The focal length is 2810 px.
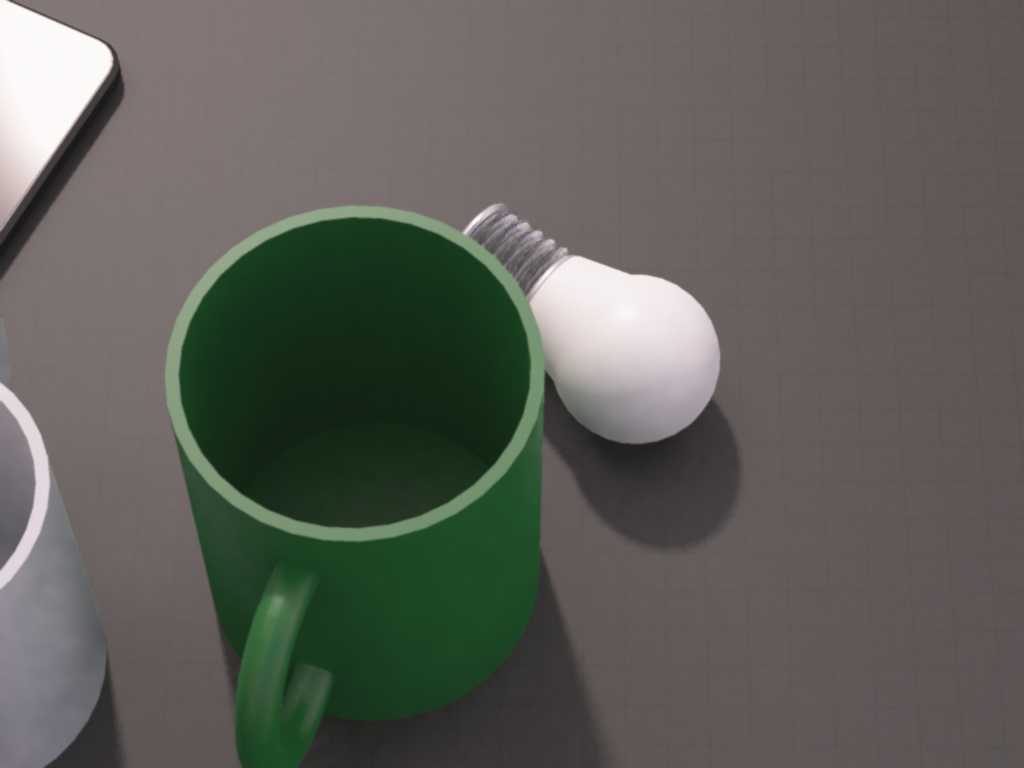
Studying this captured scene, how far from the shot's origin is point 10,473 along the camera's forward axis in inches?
26.12

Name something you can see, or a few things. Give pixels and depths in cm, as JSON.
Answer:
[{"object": "bulb", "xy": [608, 334], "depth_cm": 69.4}]

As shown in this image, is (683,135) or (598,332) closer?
(598,332)

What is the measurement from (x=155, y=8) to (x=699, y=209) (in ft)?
0.539

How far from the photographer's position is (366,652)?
65.1 centimetres

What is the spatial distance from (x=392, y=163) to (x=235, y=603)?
0.516ft

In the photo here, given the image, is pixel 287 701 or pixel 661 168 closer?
pixel 287 701

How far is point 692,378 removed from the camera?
69.7 centimetres

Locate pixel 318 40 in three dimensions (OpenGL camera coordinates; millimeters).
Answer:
(-54, 96, -784)

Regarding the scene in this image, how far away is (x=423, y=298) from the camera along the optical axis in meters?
0.661

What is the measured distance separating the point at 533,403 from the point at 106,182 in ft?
0.651

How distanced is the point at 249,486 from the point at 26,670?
3.82 inches

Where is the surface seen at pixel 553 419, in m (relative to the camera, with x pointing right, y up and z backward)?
(0.011, -0.009, -0.729)

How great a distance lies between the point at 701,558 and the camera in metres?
0.711

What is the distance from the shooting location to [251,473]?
0.713 meters

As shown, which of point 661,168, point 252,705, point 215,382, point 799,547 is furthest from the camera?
point 661,168

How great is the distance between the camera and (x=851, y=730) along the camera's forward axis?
2.262ft

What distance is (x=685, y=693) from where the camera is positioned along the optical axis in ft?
2.277
